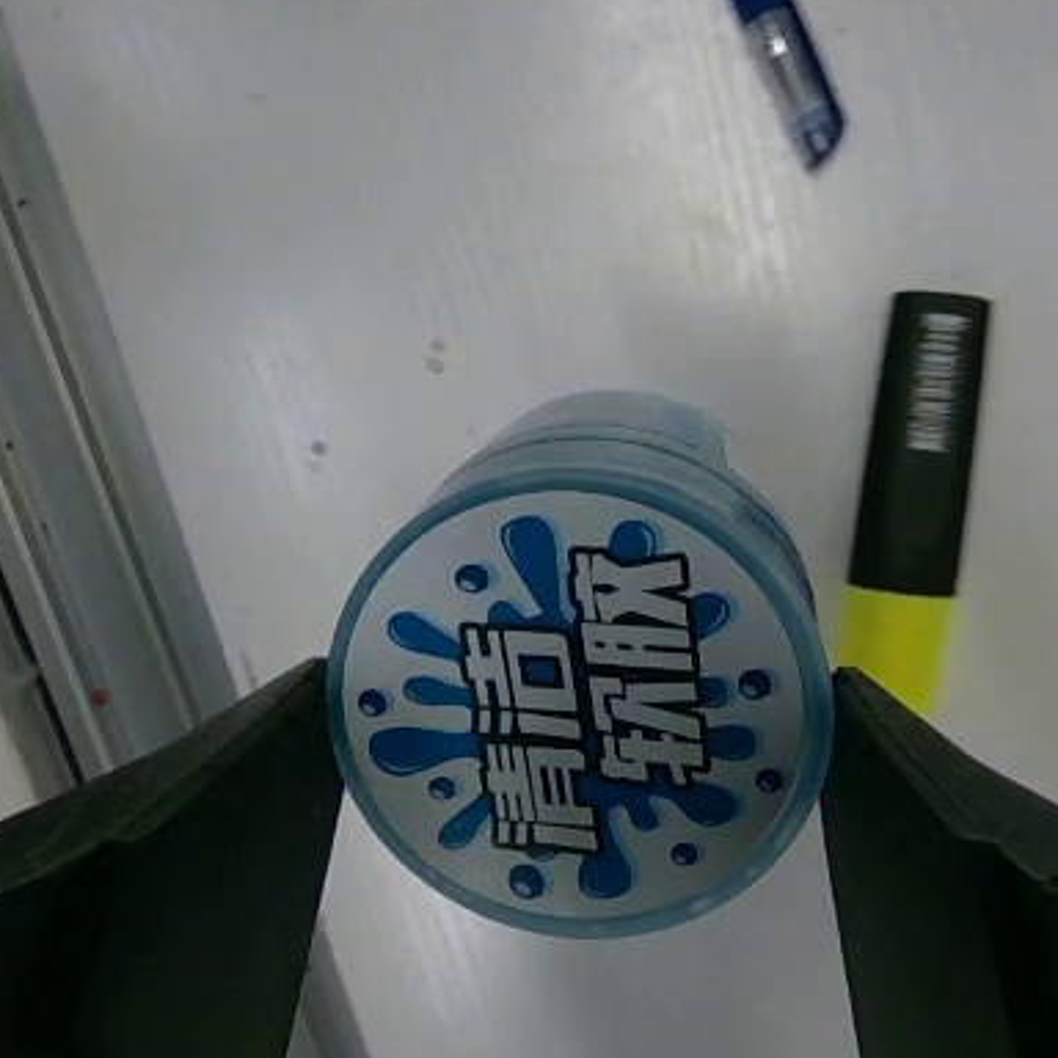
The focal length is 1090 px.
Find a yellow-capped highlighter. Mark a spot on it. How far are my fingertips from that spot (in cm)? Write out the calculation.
Where the fingertips would meet: at (579, 688), depth ≈ 14.9 cm
Yellow-capped highlighter: at (938, 337), depth ≈ 25.7 cm
Forward = object depth − fingertip depth = 25.7 − 14.9 = 10.8 cm
Right of the fingertips ≈ 8.1 cm
Down from the fingertips ≈ -6.9 cm
Straight-line distance = √(forward² + right² + down²) = √(10.8² + 8.1² + (-6.9)²) = 15.2 cm
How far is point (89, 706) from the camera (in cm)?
31.3
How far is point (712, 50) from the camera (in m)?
0.261
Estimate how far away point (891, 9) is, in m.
0.256
